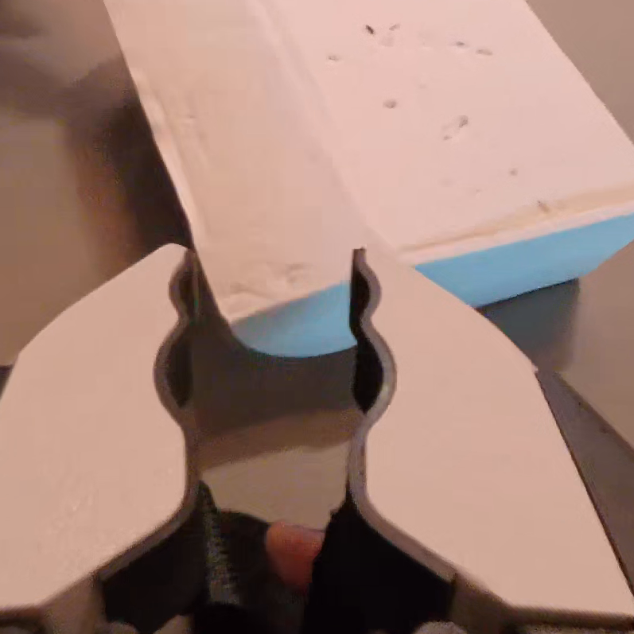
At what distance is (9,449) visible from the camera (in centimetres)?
7.8

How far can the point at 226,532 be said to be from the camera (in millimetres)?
179

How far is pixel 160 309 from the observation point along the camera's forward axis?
105 mm

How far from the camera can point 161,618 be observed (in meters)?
0.076

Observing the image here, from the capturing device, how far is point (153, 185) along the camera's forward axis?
9.48 inches

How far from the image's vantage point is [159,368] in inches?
3.64

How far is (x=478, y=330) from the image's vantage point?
0.104 m

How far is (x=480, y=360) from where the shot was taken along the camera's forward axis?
0.098m
